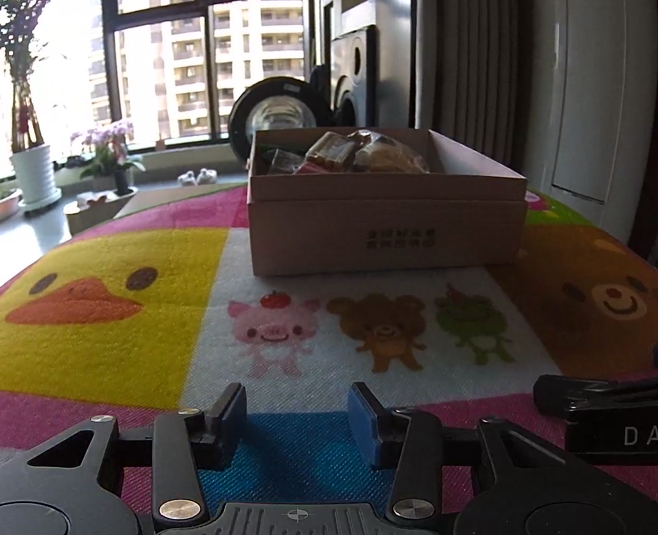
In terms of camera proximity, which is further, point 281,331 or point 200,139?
point 200,139

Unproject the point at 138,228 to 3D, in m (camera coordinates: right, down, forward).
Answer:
(-0.169, -0.037, 0.324)

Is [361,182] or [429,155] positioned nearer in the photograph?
[361,182]

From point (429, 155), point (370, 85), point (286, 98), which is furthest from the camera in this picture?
point (286, 98)

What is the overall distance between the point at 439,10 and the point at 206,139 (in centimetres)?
210.3

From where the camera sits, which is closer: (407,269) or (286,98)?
(407,269)

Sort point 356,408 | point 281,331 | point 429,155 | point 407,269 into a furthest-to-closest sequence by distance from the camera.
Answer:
1. point 429,155
2. point 407,269
3. point 281,331
4. point 356,408

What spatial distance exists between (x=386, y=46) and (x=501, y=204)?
104.2cm

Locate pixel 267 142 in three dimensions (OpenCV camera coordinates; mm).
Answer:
(-60, -125, 378)

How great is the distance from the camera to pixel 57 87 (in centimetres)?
206.9

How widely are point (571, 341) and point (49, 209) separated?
8.832 feet

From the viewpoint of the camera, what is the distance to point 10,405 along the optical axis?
0.456ft

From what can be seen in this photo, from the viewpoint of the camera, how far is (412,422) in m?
0.09

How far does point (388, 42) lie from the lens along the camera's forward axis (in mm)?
1056

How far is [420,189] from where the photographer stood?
245 mm

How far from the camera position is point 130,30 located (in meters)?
2.07

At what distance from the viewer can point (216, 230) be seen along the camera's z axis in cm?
32.3

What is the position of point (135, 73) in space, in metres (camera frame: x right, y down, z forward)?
(-1.275, -1.348, 2.228)

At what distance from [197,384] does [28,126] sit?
270.0cm

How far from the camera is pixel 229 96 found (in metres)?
2.45

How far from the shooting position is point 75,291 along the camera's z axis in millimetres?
233

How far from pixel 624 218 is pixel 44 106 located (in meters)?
3.10

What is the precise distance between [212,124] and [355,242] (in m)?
2.58
